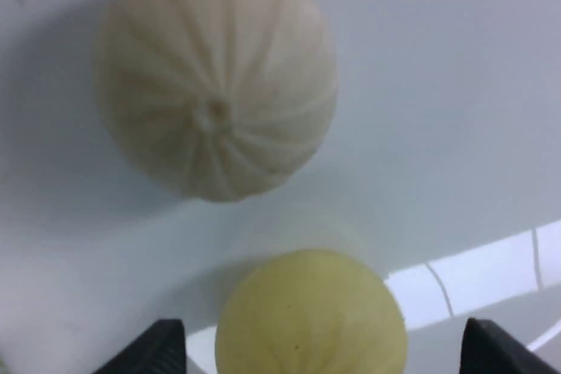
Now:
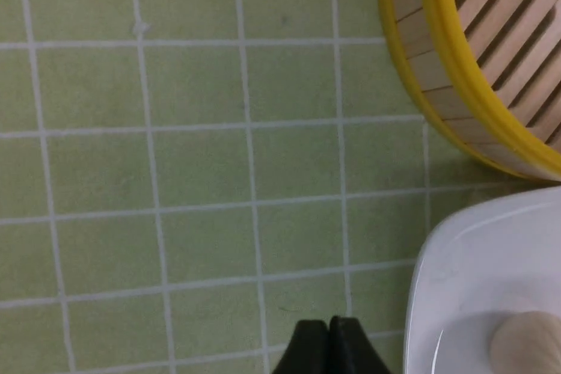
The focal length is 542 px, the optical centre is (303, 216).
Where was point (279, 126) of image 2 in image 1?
out of view
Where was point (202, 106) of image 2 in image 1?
out of view
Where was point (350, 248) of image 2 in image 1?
out of view
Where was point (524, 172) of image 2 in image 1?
out of view
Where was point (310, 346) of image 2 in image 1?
on the gripper
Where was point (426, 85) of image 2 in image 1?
out of view
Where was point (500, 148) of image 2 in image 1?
out of view
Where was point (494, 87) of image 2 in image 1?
out of view
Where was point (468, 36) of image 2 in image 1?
out of view
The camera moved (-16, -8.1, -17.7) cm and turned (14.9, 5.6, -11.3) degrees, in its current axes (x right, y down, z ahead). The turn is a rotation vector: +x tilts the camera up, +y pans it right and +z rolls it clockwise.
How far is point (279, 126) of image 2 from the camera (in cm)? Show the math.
Same point in image 1: out of view, so can't triangulate
Estimated depth ≈ 27.8 cm
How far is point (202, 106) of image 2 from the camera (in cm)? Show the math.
Same point in image 1: out of view, so can't triangulate
Estimated depth ≈ 26.9 cm
